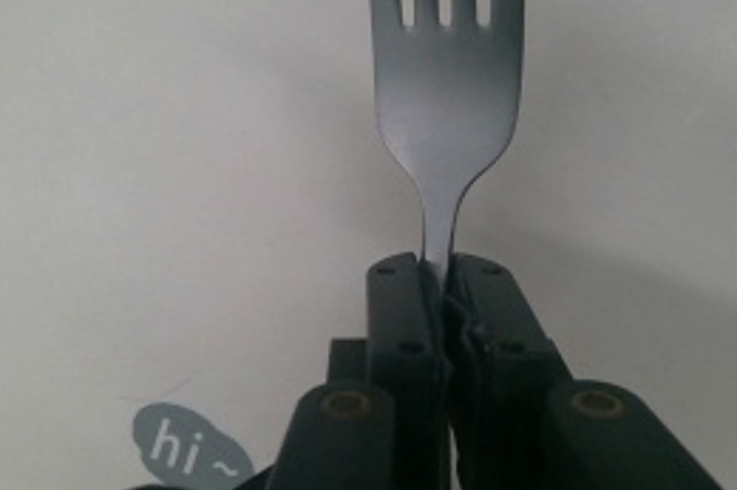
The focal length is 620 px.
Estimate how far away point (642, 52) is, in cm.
12.9
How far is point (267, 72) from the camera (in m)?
0.143
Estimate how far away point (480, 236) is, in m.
0.134
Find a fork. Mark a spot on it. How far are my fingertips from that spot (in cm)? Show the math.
Where the fingertips would meet: pixel (427, 301), depth ≈ 11.2 cm
Fork: pixel (449, 63), depth ≈ 8.2 cm
Ahead = object depth - fingertip depth = 8.2 - 11.2 = -3.0 cm
Right of the fingertips ≈ 0.1 cm
Down from the fingertips ≈ -3.4 cm
Distance = √(ahead² + right² + down²) = √((-3.0)² + 0.1² + (-3.4)²) = 4.5 cm
